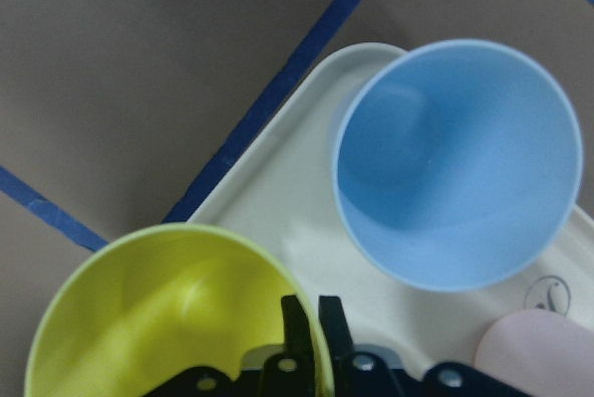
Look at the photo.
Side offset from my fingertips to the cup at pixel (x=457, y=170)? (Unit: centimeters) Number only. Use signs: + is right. 6.2
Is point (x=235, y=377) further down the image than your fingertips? yes
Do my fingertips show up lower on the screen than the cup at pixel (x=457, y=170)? yes
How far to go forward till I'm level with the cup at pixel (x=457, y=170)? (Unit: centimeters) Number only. 3.9
